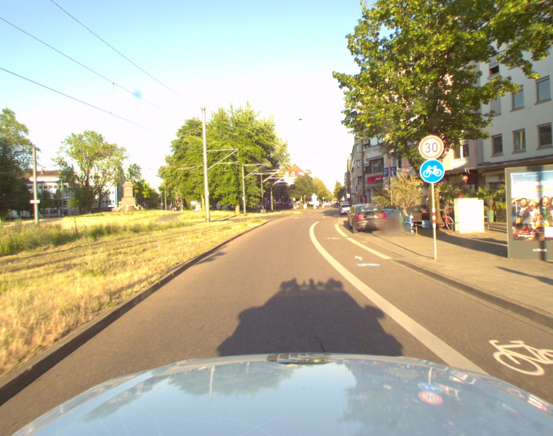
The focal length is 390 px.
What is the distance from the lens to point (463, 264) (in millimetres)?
8634

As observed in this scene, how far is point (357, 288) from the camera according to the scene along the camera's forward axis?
715 cm

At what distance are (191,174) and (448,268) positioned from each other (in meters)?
60.4

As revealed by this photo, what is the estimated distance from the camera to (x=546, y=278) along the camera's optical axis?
277 inches

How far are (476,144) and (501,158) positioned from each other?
276 centimetres

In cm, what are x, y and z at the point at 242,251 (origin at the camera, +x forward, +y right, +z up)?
(1324, -110, -111)

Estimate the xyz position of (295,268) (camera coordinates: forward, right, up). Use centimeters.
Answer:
(950, 48, -120)

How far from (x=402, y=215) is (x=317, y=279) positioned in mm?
13753

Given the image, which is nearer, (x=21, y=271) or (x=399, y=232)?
(x=21, y=271)

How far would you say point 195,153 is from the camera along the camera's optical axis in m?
56.4

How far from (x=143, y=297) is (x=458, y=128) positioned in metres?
17.7

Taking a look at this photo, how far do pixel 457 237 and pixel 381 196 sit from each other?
1231cm

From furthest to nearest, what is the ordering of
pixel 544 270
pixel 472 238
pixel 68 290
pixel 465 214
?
pixel 465 214 → pixel 472 238 → pixel 544 270 → pixel 68 290

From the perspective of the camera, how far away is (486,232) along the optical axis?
674 inches

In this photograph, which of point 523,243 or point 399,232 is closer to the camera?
point 523,243

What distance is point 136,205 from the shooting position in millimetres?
79968

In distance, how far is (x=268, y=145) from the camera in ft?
193

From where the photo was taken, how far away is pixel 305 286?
24.4 feet

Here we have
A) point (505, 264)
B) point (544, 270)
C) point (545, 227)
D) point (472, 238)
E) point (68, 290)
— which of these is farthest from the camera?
point (472, 238)

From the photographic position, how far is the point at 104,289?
668 centimetres

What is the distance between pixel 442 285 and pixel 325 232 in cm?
1452

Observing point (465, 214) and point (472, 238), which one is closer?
point (472, 238)

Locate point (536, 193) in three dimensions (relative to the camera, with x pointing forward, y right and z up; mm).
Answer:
(9470, 6499, 598)
